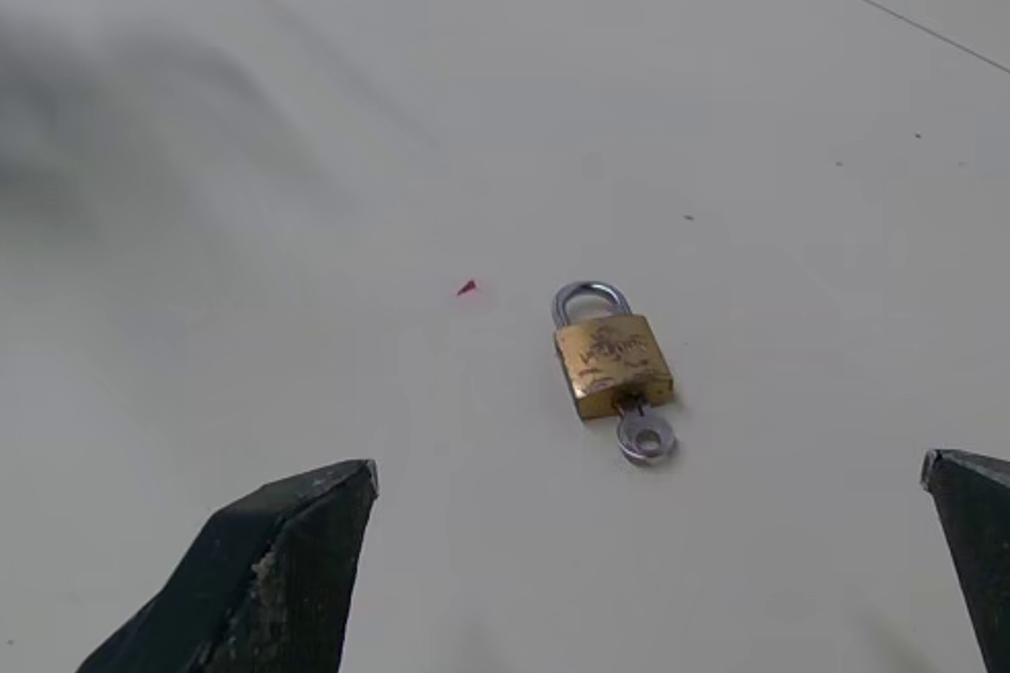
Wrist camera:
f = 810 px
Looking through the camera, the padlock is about 19 cm away.
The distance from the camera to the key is 19 cm.
